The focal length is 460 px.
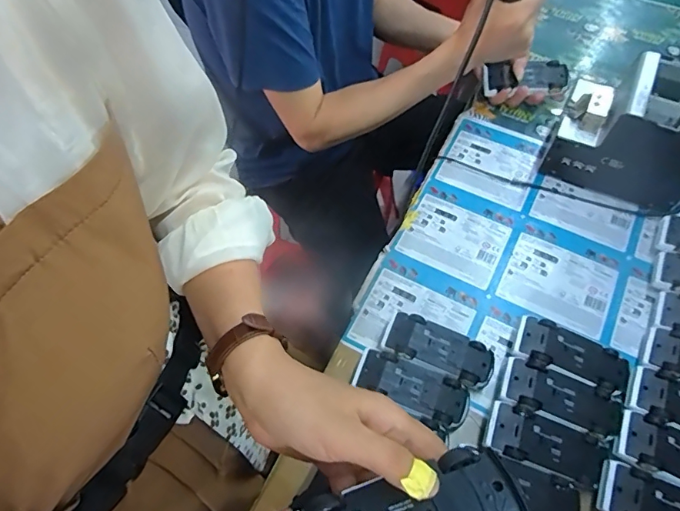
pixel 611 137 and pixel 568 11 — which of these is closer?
pixel 611 137

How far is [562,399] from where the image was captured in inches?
19.49

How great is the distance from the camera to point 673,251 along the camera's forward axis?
22.69 inches

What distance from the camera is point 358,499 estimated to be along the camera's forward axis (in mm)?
245

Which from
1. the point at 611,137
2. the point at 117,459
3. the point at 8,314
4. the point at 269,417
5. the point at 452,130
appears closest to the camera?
the point at 8,314

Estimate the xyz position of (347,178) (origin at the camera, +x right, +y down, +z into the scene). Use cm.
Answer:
(1.7, -17.7, 105.2)

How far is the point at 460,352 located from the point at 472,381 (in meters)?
0.03

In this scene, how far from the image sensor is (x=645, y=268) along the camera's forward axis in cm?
59.6

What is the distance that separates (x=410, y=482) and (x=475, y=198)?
1.673 feet

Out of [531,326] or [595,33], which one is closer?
[531,326]

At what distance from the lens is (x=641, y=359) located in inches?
20.37

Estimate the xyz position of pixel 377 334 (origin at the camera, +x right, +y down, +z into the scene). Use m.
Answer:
(0.047, 0.100, 0.579)

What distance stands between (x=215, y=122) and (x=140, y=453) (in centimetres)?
23.3

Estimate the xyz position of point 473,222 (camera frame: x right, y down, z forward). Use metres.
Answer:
(0.189, -0.047, 0.649)

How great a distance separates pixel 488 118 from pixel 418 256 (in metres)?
0.28

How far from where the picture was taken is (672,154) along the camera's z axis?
559mm

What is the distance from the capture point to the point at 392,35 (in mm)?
843

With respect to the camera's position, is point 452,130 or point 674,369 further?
point 452,130

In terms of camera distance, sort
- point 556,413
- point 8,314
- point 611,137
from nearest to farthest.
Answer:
1. point 8,314
2. point 556,413
3. point 611,137

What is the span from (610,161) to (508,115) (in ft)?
0.62

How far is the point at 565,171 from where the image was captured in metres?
0.66

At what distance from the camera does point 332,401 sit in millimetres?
248

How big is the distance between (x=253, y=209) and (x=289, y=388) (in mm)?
154
